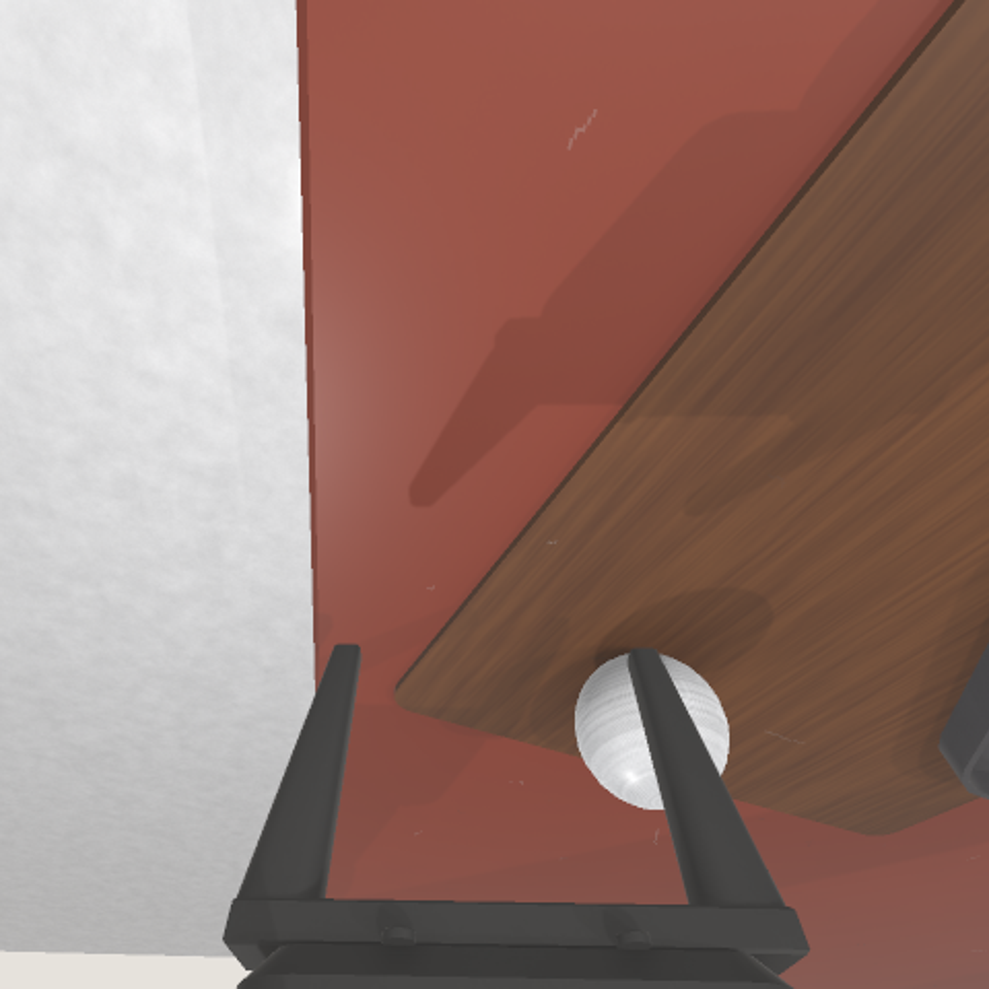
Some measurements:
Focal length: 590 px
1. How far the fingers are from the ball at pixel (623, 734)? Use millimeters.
50 millimeters
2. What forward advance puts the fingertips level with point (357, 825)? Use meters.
0.033 meters
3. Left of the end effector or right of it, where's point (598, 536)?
right
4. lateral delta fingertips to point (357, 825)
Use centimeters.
left: 5.3 centimeters
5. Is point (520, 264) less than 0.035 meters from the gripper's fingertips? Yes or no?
no
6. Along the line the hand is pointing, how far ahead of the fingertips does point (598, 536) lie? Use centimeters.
3.1 centimeters
